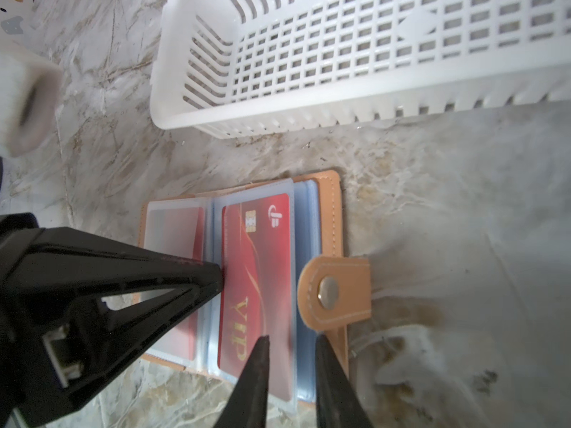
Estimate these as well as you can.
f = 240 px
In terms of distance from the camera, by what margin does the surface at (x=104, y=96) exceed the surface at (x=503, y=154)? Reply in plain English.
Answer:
Measured from the camera, the surface at (x=104, y=96) sits behind the surface at (x=503, y=154) by 16.9 centimetres.
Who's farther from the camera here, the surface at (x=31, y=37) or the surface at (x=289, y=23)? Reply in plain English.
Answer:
Depth comparison of the surface at (x=31, y=37) and the surface at (x=289, y=23): the farther is the surface at (x=31, y=37).
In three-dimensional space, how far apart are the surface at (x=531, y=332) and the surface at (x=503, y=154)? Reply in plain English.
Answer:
The surface at (x=531, y=332) and the surface at (x=503, y=154) sit about 6.1 centimetres from each other.
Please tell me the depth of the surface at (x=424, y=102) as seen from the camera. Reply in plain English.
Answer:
The range from the camera to the surface at (x=424, y=102) is 9.4 centimetres.
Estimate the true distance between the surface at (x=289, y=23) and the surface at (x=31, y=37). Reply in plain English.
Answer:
The estimated distance from the surface at (x=31, y=37) to the surface at (x=289, y=23) is 53.6 centimetres.
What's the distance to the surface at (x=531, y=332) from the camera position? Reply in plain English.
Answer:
Looking through the camera, the surface at (x=531, y=332) is about 8.1 centimetres away.
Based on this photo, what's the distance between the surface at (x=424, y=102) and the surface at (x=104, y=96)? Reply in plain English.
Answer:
The distance of the surface at (x=424, y=102) from the surface at (x=104, y=96) is about 30.9 centimetres.
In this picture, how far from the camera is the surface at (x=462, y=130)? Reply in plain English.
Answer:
From where the picture was taken, the surface at (x=462, y=130) is about 9.9 centimetres away.
